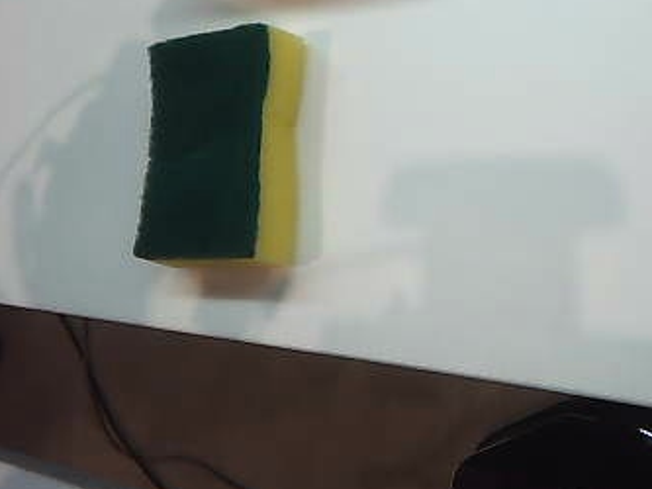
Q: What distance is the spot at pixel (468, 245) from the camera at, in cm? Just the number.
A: 34
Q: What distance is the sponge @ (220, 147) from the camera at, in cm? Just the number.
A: 39
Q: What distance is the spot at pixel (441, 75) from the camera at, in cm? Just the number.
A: 36
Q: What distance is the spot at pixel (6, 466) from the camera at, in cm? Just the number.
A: 52
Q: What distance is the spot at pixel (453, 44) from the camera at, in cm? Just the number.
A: 35
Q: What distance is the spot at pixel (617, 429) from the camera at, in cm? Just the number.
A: 100
